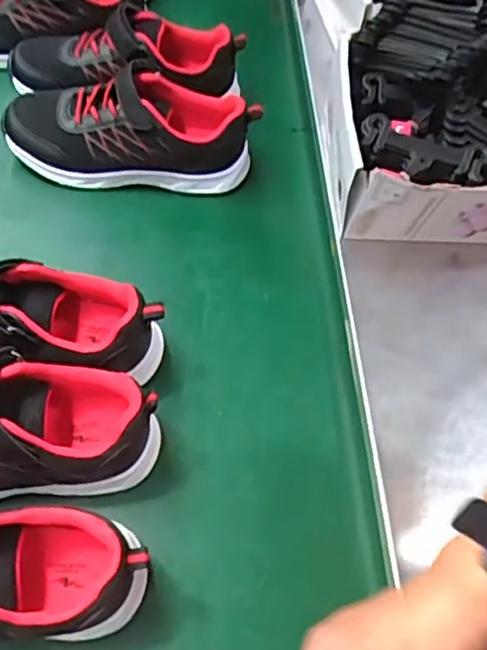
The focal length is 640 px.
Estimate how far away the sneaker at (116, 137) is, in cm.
61.7
